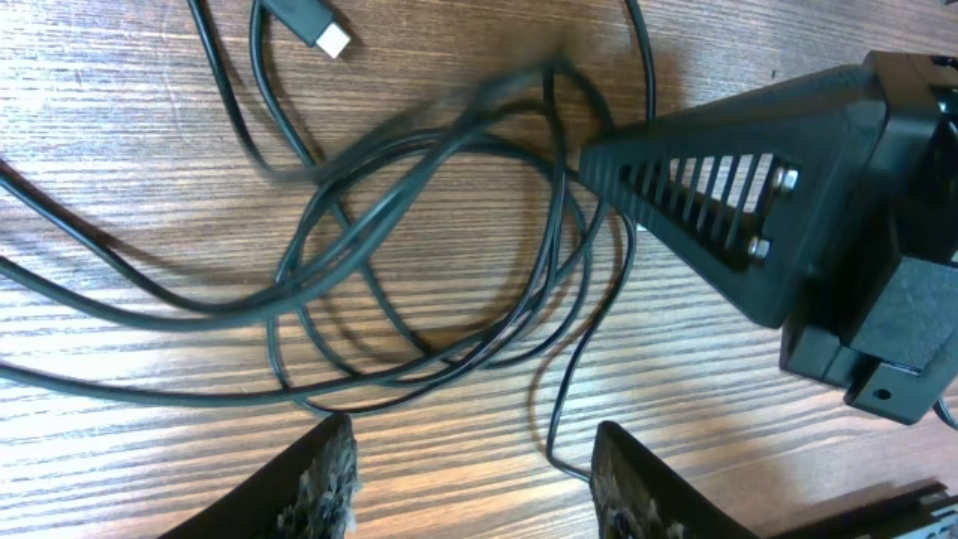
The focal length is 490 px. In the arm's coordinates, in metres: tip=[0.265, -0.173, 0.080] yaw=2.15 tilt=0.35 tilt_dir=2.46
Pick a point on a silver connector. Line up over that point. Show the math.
Silver connector: at (334, 38)
Where the gripper would land: (394, 277)
Offset right in the picture ≈ -0.015 m
Offset up in the picture ≈ 0.079 m
Picture right, in the arm's axes = (cos(yaw), sin(yaw)) = (cos(2.15), sin(2.15)) = (-0.547, 0.837)
Picture up, in the arm's axes = (-sin(yaw), cos(yaw)) = (-0.837, -0.547)
Move = offset right × picture right + offset up × picture up = -0.015 × (-0.547, 0.837) + 0.079 × (-0.837, -0.547) = (-0.058, -0.056) m
Goal = tip + move = (0.265, -0.173) + (-0.058, -0.056) = (0.207, -0.229) m
Distance to move = √((-0.058)² + (-0.056)²) = 0.081 m
Already lined up (within 0.02 m)? 0.081 ≥ 0.02, so no
